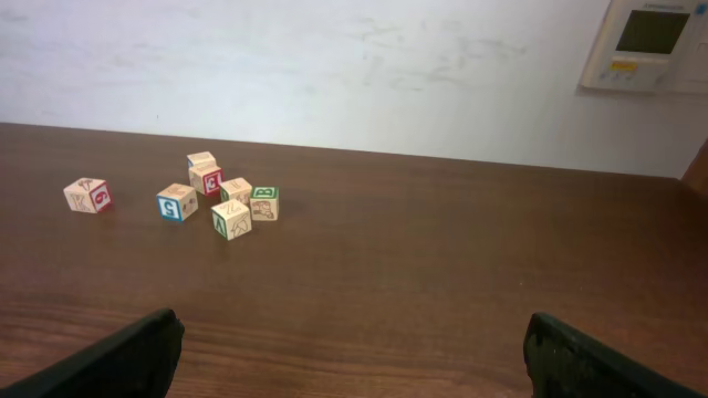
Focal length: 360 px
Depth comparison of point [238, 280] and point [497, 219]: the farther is point [497, 219].
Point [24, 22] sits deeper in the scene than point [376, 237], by 12.7 cm.
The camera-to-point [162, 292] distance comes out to 32.0 cm.
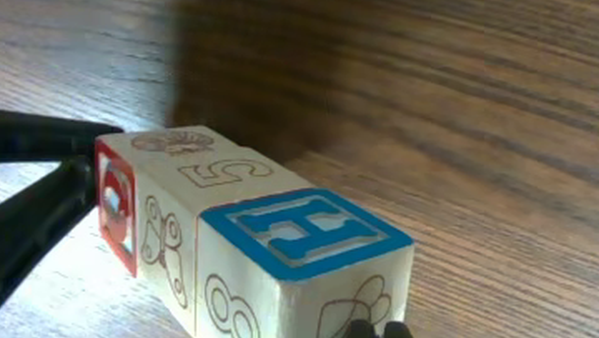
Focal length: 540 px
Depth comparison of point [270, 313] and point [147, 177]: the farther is point [147, 177].
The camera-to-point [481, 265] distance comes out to 14.2 cm.
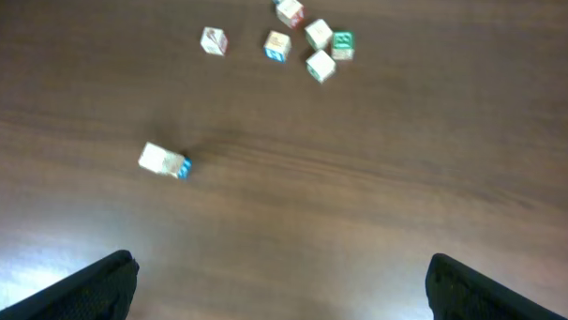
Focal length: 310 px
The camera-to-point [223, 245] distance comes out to 45.9 cm.
